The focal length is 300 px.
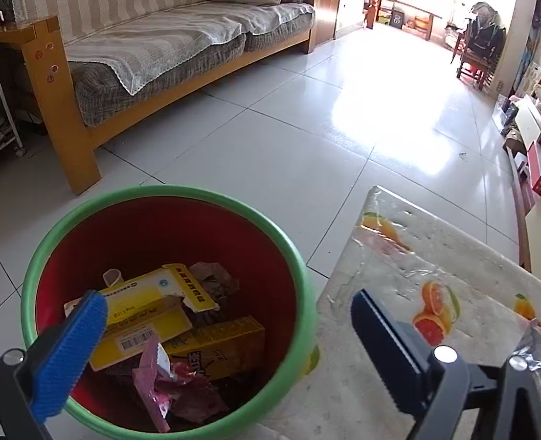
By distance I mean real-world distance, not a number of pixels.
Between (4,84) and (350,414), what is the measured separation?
1630mm

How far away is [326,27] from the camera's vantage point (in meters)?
2.094

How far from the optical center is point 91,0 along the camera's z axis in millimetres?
897

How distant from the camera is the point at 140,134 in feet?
3.636

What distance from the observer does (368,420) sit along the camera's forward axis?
0.191m

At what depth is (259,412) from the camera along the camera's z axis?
16.3 centimetres

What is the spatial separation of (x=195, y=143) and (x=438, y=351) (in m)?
1.123

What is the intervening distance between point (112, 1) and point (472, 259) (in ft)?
5.237

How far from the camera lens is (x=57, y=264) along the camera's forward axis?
0.738 ft

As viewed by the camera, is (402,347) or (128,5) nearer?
(402,347)

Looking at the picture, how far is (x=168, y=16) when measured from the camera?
1.140m

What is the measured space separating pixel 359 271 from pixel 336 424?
145 millimetres

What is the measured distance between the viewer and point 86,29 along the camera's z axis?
0.962 metres

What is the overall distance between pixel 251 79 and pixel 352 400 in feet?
5.323

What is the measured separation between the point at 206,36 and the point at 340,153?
68.8 cm

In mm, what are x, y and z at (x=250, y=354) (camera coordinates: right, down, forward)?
(-19, 151, 315)

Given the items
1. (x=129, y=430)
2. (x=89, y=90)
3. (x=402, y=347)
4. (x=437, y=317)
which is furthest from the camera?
(x=89, y=90)

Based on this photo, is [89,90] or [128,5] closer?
[89,90]

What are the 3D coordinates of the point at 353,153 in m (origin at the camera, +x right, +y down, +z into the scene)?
(0.343, -0.266, 1.172)

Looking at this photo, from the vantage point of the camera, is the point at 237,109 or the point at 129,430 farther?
the point at 237,109

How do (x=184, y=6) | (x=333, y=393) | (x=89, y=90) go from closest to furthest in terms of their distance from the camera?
(x=333, y=393)
(x=89, y=90)
(x=184, y=6)

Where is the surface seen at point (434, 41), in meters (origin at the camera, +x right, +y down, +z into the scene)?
(2.554, -2.566, 3.422)

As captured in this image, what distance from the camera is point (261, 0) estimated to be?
56.21 inches
